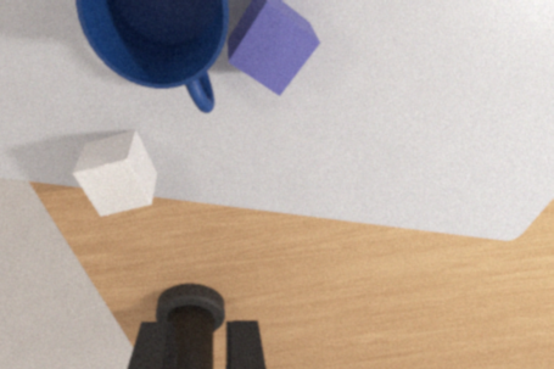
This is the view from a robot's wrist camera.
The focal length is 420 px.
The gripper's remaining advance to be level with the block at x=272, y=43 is 225 millimetres.
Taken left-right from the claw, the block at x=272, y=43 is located 38 millimetres right.
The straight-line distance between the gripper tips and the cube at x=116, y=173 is 252 millimetres.
